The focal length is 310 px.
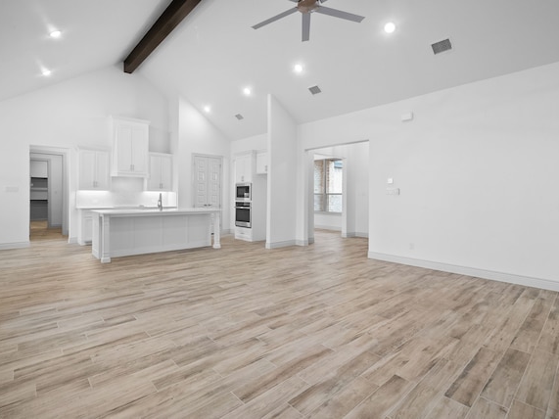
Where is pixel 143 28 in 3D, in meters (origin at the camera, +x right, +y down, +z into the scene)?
(-2.80, -3.72, 6.26)

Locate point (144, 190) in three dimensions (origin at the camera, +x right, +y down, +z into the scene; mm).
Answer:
(-3628, -512, 8162)

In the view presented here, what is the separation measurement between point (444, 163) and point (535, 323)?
2.67 m

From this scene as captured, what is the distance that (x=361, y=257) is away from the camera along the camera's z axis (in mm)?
5839

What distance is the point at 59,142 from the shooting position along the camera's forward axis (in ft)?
23.1

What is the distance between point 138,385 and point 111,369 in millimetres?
305

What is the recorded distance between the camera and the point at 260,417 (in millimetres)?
1558

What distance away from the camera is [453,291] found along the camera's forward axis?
3.80 meters

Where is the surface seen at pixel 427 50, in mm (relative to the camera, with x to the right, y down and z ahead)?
(2110, -2272, 4392)

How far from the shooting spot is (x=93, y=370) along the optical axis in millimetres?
1959

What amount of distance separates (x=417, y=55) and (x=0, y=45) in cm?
566

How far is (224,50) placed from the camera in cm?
609

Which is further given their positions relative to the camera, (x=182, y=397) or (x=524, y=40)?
(x=524, y=40)

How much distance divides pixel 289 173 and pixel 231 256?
7.95 feet

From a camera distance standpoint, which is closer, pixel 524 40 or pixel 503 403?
pixel 503 403

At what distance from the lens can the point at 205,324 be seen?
8.89ft

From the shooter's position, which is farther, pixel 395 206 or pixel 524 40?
pixel 395 206

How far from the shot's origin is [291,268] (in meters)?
4.87

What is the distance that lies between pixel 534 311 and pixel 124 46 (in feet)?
27.9

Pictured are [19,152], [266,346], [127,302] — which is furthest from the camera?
[19,152]

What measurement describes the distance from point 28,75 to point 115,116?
1.95 metres

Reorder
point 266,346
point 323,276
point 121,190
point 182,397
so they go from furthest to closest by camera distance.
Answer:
point 121,190 > point 323,276 > point 266,346 > point 182,397

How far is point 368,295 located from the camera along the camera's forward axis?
11.8 ft
